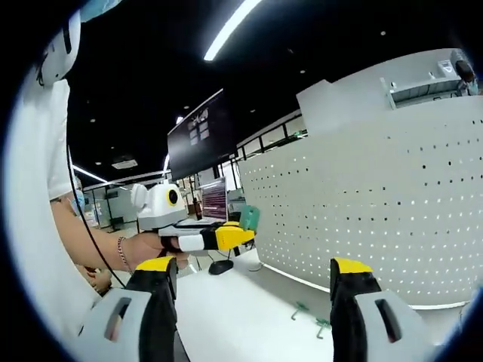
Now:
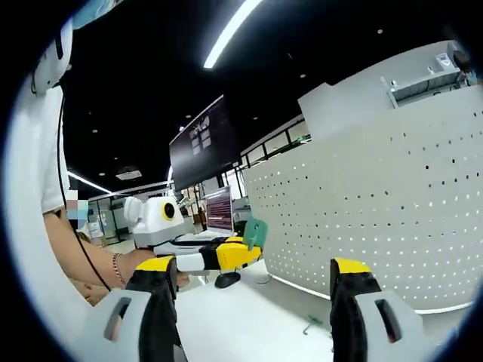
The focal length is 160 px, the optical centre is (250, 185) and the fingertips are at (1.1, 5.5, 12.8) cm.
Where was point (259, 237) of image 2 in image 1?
[253, 221]
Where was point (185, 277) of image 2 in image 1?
[185, 258]
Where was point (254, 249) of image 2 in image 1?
[248, 231]
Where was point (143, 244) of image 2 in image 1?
[148, 227]
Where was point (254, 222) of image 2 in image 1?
[249, 208]
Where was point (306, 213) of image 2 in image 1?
[299, 204]
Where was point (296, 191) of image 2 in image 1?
[289, 183]
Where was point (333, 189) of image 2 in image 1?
[328, 183]
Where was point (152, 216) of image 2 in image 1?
[157, 201]
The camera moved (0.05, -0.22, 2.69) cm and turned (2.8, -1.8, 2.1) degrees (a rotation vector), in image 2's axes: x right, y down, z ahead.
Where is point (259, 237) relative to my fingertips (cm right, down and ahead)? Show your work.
Same point in image 1: (253, 221)
Lens distortion: small
Without the rotation = (253, 221) rotated by (-2.8, 1.8, -2.1) degrees = (260, 229)
Parallax in y = 229 - 237 = -8 px, too small to triangulate
Depth ≈ 17.3 cm
Right of the camera ≈ 1.0 cm
Down from the camera ≈ 5.8 cm
Offset = (right, down, depth) - fingertips = (1.0, 5.8, 17.3) - (1.1, 5.5, 12.8) = (-0.1, 0.3, 4.5) cm
Would closing now pinch that exact spot? no
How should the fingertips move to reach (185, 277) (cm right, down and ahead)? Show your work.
Same point in image 1: (185, 258)
Lens distortion: too large to triangulate
Depth ≈ 18.3 cm
Right of the camera ≈ -9.2 cm
Down from the camera ≈ 12.8 cm
Offset = (right, down, depth) - fingertips = (-9.2, 12.8, 18.3) - (1.1, 5.5, 12.8) = (-10.3, 7.3, 5.5) cm
Would closing now pinch that exact spot? no
